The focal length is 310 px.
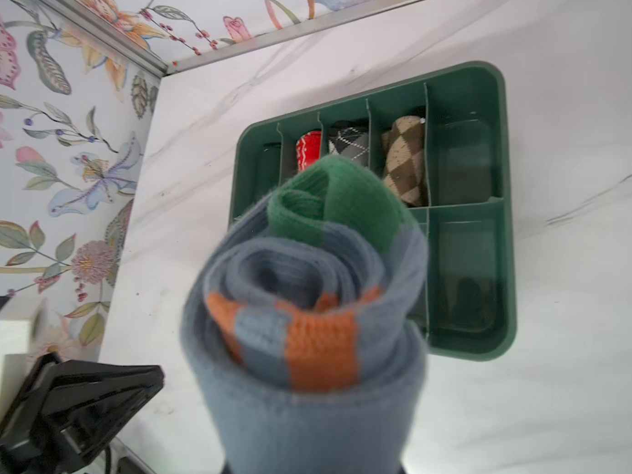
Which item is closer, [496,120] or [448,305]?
[496,120]

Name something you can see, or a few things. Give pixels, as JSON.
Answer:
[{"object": "socks", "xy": [310, 330]}]

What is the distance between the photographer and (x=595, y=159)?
0.932ft

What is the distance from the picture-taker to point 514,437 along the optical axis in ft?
0.937

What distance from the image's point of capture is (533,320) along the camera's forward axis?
0.954ft

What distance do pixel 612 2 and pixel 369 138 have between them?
0.255 meters

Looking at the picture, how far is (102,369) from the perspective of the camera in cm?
26.4

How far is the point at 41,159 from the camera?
57.9cm

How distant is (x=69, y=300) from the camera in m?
0.643

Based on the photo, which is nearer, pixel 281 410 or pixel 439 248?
pixel 281 410

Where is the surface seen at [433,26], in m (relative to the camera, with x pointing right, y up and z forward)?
(0.148, 0.249, 0.382)

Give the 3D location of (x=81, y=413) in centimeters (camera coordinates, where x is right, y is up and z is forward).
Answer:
(-18.8, -13.2, 24.6)

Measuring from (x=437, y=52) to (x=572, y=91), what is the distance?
14.8 cm

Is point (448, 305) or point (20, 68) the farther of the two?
point (20, 68)

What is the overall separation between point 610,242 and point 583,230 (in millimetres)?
20

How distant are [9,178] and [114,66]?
303 mm

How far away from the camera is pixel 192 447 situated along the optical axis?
0.478 m

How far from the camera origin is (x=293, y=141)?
40.2 cm
